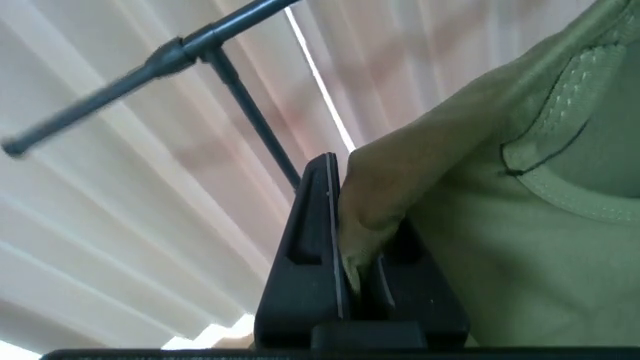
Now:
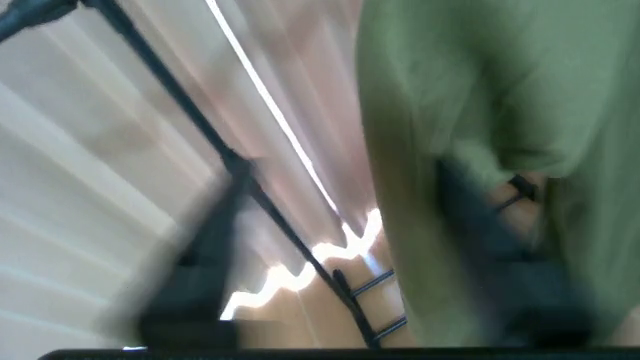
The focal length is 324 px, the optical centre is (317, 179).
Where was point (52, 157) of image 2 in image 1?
[150, 164]
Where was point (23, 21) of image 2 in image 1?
[155, 73]
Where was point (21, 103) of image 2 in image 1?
[134, 119]
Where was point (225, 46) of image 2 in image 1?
[309, 78]
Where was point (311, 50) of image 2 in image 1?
[390, 84]
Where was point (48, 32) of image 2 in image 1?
hidden
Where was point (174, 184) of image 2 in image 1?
[246, 197]
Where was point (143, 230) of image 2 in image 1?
[214, 234]
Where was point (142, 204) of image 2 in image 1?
[216, 212]
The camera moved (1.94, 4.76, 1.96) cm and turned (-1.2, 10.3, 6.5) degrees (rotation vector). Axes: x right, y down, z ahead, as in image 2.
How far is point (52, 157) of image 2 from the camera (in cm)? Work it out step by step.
Match in image 1: (150, 164)
Lens distortion: small
Without the rotation = (150, 164) rotated by (1.2, -10.3, -6.5) degrees = (67, 180)
Disparity in y = 180 - 157 = 23 px
Pixels from centre = 180 - 179 = 1 px
Depth = (focal length * move down - pixels from centre * move ahead) / disparity = (324 * 4.76 - 1 * 1.96) / 23 = (1542.24 - 1.96) / 23 = 1540.28 / 23 = 67.0 cm
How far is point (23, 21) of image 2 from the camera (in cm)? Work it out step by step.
Match in image 1: (155, 73)
Lens distortion: small
Without the rotation = (155, 73) rotated by (1.2, -10.3, -6.5) degrees = (59, 77)
Disparity in y = 77 - 21 = 56 px
Pixels from centre = 77 - 179 = -102 px
Depth = (focal length * move down - pixels from centre * move ahead) / disparity = (324 * 4.76 - (-102) * 1.96) / 56 = (1542.24 - (-199.92)) / 56 = 1742.16 / 56 = 31.1 cm
